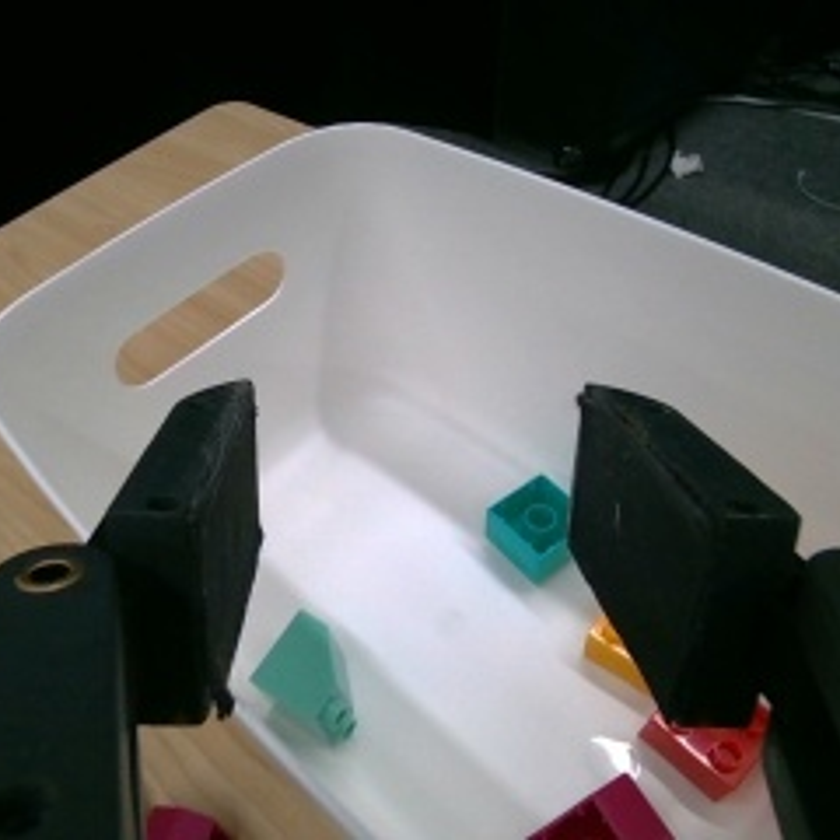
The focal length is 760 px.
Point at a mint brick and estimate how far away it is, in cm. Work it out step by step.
Position in the image: (306, 677)
Edges: (274, 645), (353, 710)
Size in the image = √((353 - 274)² + (710 - 645)²) = 102 px
Actual size ≈ 3.9 cm
Distance from the camera = focal length × actual size / size in the image = 760 × 3.9 / 102 = 29.1 cm
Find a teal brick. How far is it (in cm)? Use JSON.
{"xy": [526, 526], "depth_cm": 30.4}
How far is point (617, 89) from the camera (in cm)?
146.1
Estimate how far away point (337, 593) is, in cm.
32.3
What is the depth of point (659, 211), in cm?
152.9
